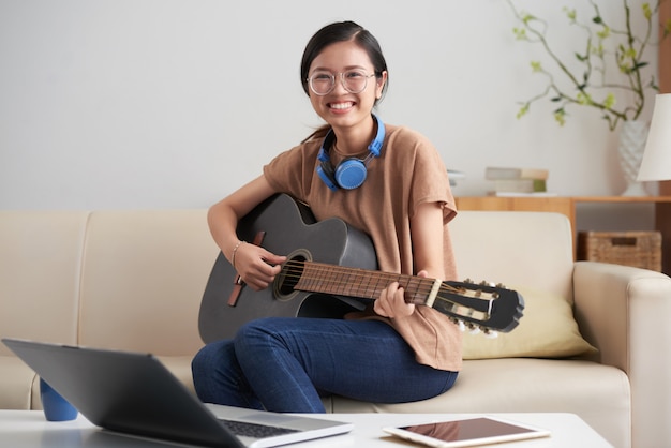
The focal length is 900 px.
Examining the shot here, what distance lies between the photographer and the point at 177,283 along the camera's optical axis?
2.64m

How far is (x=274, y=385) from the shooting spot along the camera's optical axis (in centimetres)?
175

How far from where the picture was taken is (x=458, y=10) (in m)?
3.52

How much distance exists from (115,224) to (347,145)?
95 centimetres

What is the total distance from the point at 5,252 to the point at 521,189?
179 cm

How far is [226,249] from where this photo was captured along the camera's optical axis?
7.45ft

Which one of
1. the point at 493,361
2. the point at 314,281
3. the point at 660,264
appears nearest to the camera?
the point at 314,281

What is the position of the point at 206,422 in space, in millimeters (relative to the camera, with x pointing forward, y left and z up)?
(1051, 151, -233)

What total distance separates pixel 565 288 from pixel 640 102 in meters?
1.27

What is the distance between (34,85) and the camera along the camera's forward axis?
3.44 m

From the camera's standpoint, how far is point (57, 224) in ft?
8.96

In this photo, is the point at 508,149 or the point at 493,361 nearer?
the point at 493,361

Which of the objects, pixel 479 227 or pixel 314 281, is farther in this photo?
pixel 479 227

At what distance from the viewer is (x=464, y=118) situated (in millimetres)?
3529

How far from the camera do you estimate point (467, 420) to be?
1.24 meters

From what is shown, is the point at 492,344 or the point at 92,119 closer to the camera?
the point at 492,344

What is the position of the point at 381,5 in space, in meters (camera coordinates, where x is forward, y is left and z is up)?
(3.50, -0.18, 0.85)

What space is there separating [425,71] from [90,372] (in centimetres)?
261

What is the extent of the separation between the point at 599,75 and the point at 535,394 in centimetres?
189

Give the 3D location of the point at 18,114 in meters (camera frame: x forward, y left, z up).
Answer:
(3.43, 1.21, 0.42)

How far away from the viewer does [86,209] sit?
3447 mm

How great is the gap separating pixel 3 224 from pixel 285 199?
996 millimetres

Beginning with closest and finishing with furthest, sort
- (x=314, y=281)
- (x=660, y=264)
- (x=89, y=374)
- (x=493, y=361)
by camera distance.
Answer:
(x=89, y=374)
(x=314, y=281)
(x=493, y=361)
(x=660, y=264)
